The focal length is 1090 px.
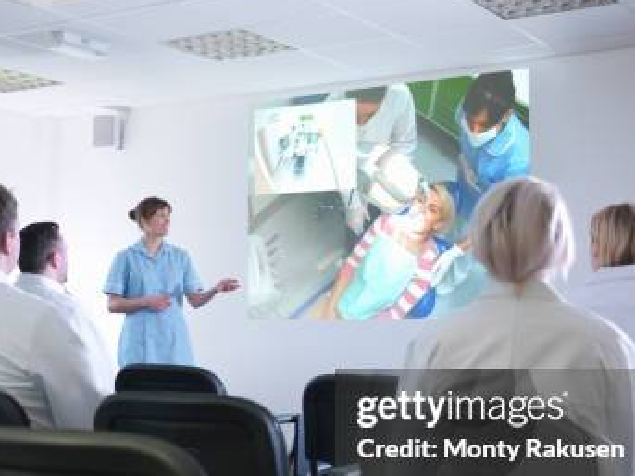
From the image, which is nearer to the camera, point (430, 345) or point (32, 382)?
point (430, 345)

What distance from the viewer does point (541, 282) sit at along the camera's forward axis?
2279 millimetres

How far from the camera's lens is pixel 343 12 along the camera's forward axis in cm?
578

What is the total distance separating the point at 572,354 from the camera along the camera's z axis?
2168 millimetres

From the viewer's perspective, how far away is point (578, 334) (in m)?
2.18

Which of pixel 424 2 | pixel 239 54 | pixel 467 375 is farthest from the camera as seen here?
pixel 239 54

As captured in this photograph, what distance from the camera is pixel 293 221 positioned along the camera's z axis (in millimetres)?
7540

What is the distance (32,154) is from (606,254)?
20.4 ft

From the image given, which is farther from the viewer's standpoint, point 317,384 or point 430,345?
point 317,384

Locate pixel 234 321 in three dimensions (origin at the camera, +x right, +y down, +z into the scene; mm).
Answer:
(-601, 601, 7818)

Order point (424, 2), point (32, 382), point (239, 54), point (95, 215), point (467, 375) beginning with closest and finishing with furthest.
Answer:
1. point (467, 375)
2. point (32, 382)
3. point (424, 2)
4. point (239, 54)
5. point (95, 215)

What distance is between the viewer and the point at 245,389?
773cm

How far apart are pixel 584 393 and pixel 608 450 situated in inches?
4.7

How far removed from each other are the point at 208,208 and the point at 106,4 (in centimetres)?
256

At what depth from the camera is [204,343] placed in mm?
7927

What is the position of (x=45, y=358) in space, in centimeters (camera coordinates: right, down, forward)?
(-67, 30, 265)

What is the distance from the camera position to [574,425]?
2.11 metres

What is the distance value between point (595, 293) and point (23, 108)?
6059 millimetres

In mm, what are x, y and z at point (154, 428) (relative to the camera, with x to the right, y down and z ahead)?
(-359, 421, 2372)

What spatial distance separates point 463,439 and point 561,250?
460 mm

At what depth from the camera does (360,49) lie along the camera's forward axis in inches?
257

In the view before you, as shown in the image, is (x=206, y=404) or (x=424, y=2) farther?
(x=424, y=2)

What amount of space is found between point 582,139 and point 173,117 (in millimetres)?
3107
